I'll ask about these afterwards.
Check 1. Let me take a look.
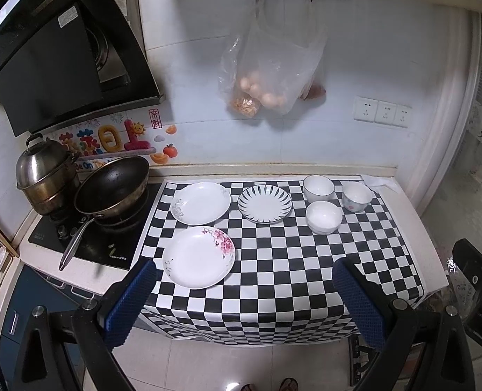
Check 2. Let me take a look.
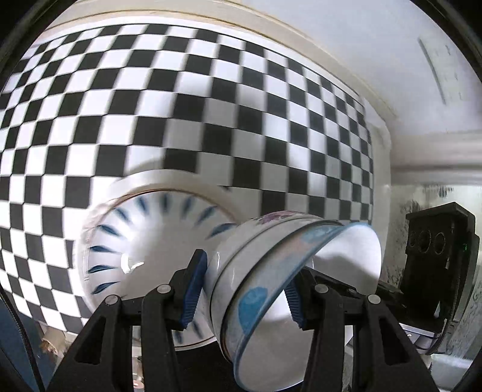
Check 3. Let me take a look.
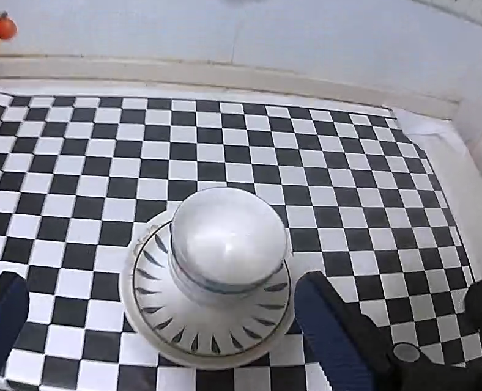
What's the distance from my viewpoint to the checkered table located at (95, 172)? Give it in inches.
about 20.7 inches
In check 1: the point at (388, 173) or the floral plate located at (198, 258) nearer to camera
the floral plate located at (198, 258)
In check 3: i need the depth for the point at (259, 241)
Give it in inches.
about 15.1 inches
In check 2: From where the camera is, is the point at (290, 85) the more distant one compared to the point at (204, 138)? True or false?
true
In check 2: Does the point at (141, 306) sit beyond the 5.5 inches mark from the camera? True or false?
false
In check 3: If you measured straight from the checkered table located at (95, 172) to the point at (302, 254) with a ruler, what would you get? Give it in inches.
about 12.7 inches
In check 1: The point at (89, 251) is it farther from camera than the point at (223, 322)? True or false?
true
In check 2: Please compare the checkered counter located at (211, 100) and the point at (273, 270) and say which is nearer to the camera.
the point at (273, 270)
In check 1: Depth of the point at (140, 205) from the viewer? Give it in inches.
about 26.2 inches
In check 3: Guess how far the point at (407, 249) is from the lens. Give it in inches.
about 21.6 inches
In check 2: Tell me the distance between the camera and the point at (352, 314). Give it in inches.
about 2.4 inches
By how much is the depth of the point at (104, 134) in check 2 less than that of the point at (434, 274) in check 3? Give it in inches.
14.4 inches
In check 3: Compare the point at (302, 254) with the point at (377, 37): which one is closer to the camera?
the point at (302, 254)
